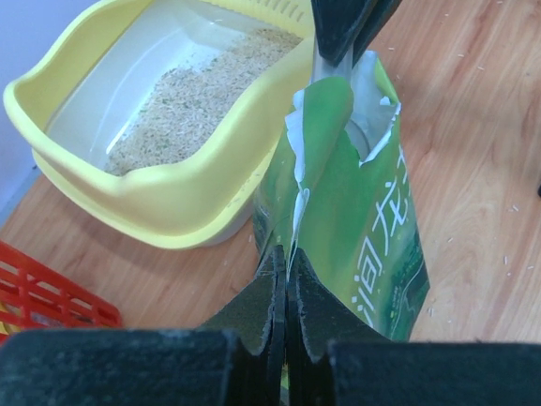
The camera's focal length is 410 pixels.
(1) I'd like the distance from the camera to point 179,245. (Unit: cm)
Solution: 37.9 centimetres
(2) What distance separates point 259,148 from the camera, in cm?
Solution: 38.5 centimetres
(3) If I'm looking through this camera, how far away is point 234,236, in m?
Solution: 0.465 metres
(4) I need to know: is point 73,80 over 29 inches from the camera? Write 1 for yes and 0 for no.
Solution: 0
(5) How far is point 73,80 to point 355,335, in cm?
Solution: 49.9 centimetres
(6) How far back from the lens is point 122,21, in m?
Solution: 0.491 metres
